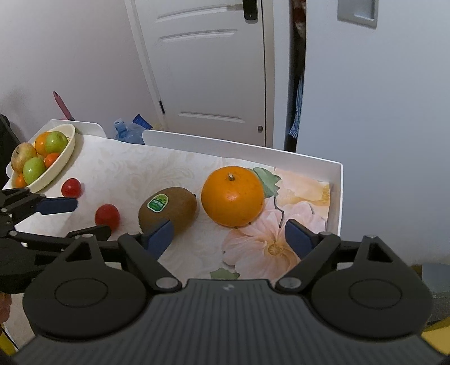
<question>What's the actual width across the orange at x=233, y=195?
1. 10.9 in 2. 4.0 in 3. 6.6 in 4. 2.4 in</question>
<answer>4. 2.4 in</answer>
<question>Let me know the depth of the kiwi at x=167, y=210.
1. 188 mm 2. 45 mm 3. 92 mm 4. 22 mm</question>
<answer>1. 188 mm</answer>
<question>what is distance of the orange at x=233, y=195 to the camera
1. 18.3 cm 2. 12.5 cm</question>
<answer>1. 18.3 cm</answer>
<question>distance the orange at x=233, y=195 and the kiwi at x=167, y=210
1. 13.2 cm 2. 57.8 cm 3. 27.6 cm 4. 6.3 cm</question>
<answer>4. 6.3 cm</answer>
